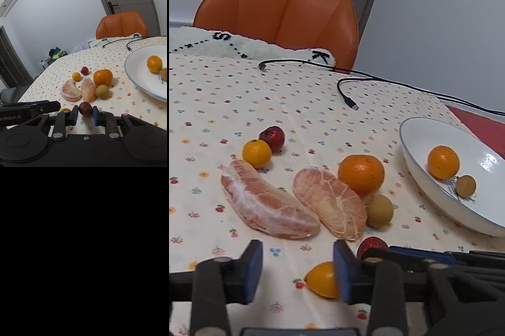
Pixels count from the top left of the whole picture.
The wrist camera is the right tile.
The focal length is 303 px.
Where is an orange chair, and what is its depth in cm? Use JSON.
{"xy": [278, 14], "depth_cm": 81.3}
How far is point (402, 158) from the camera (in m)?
0.350
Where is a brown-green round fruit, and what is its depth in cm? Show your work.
Pixel: (379, 210)
Edge pixels: (378, 194), (381, 229)
Apparent size = √((381 − 378)² + (229 − 194)²) = 35 px
True size ≈ 2.9 cm
Depth = focal length × true size / apparent size = 303 × 2.9 / 35 = 25.1 cm
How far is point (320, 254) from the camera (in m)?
0.208
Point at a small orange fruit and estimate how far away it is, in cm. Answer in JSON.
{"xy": [322, 280], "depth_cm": 17.7}
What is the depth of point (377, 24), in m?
1.570
